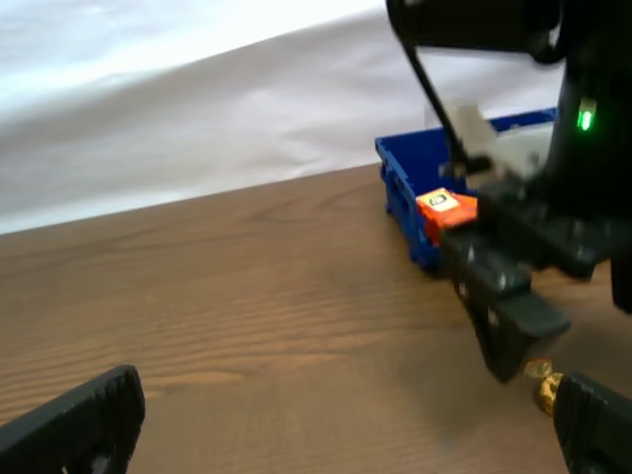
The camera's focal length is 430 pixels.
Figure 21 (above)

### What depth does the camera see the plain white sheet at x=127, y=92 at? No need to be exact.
Roughly 55 centimeters.

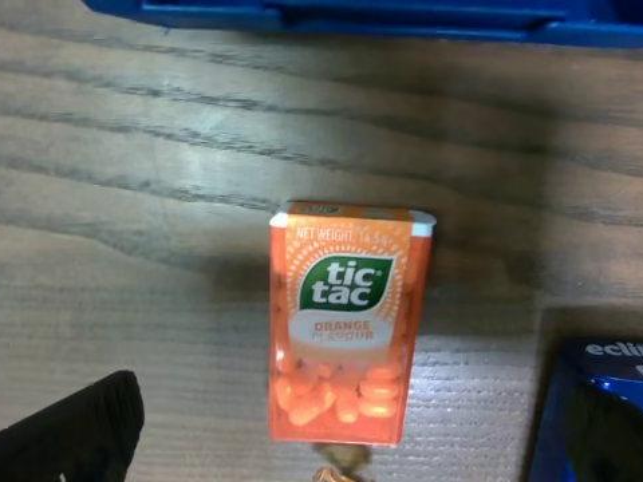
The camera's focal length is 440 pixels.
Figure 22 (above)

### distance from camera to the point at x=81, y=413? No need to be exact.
Roughly 8 centimeters.

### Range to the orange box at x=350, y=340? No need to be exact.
Roughly 11 centimeters.

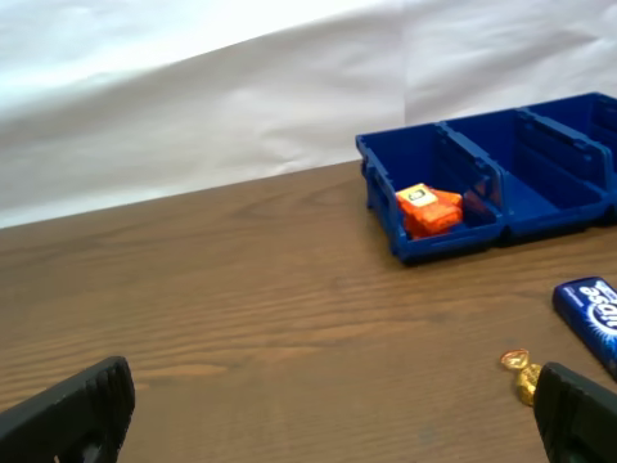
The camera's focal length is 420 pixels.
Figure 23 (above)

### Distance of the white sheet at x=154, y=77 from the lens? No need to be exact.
Roughly 54 centimeters.

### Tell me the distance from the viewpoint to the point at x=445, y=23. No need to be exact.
Roughly 54 centimeters.

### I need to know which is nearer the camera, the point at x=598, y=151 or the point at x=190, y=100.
The point at x=598, y=151.

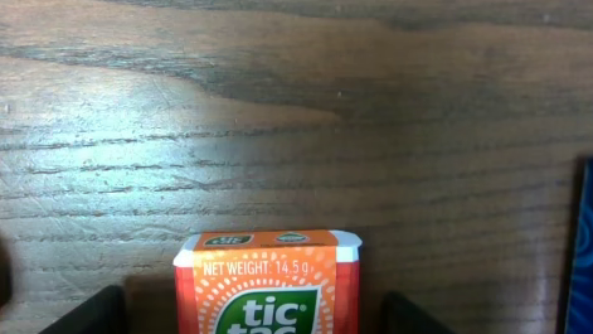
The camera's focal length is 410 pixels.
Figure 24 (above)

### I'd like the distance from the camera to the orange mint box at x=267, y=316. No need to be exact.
Roughly 8 centimeters.

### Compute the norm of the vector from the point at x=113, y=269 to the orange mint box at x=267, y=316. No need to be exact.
Roughly 4 centimeters.

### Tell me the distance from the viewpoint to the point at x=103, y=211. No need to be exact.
Roughly 9 centimeters.

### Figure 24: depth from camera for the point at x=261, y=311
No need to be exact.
Roughly 8 centimeters.

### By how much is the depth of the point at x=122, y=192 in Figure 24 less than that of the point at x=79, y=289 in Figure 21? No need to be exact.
38 centimeters.

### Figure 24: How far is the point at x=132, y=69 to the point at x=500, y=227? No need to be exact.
Roughly 10 centimeters.

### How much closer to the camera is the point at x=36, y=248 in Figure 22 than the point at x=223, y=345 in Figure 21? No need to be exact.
24 centimeters.

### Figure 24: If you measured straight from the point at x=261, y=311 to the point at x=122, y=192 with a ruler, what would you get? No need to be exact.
Roughly 4 centimeters.

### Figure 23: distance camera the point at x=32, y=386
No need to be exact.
Roughly 34 centimeters.

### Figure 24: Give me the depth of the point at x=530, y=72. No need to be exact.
Roughly 10 centimeters.

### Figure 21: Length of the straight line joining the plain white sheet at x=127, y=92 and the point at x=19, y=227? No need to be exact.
Roughly 27 centimeters.

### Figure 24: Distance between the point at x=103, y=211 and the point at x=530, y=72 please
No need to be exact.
Roughly 11 centimeters.

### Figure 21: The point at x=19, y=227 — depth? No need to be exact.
Roughly 64 centimeters.

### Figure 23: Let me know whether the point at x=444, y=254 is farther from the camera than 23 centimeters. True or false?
True.

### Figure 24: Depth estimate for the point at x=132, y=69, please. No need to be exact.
Roughly 9 centimeters.

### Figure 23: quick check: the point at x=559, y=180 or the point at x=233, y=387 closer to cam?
The point at x=233, y=387.

